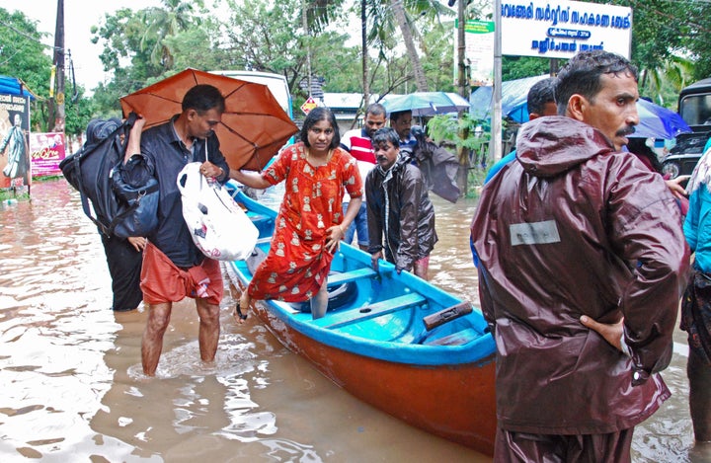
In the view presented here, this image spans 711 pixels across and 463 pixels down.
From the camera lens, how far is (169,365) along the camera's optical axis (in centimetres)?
415

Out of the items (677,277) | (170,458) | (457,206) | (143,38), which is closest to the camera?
(677,277)

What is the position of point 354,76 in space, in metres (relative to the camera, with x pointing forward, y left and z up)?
(23.67, 0.06, 6.35)

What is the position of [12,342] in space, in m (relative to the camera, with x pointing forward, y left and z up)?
(4.69, 2.79, -0.90)

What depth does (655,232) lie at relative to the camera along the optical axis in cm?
134

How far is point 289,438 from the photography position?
322cm

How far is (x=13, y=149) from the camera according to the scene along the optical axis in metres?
12.2

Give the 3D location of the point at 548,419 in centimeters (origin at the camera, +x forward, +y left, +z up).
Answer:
(155, -52, -50)

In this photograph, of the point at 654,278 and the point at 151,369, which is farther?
the point at 151,369

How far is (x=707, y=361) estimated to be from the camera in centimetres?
251

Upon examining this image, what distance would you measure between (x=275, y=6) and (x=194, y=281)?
1899 cm

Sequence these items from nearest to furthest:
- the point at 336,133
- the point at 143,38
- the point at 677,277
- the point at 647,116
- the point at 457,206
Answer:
the point at 677,277, the point at 336,133, the point at 647,116, the point at 457,206, the point at 143,38

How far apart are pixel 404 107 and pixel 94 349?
7966mm

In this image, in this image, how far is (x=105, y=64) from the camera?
3850 centimetres

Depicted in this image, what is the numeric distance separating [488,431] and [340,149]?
6.61 ft

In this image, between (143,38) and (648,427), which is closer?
(648,427)

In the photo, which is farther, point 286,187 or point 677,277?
point 286,187

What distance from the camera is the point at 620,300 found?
1433 mm

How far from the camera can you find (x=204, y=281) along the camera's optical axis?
3.65m

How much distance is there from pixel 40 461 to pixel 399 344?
76.8 inches

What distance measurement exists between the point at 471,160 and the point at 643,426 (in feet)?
38.8

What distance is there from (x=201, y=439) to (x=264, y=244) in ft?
10.6

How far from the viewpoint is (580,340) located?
149 centimetres
